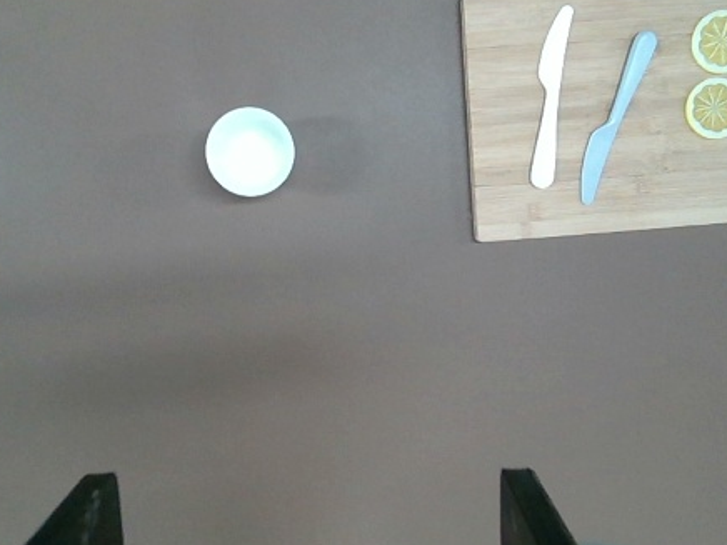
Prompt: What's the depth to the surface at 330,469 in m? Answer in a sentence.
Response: The surface at 330,469 sits about 0.683 metres away.

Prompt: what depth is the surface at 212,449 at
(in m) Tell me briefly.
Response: Looks like 0.676 metres.

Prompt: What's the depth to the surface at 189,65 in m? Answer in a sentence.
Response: I'd estimate 0.615 metres.

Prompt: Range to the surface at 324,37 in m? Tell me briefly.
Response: Roughly 0.615 metres.

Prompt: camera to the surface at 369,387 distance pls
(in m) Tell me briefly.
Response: 0.670 metres, roughly.

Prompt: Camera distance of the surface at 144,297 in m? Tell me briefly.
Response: 0.649 metres from the camera.

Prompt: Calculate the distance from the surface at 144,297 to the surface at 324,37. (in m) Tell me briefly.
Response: Straight line: 0.314 metres.

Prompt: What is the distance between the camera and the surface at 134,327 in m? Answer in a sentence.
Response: The surface at 134,327 sits about 0.653 metres away.

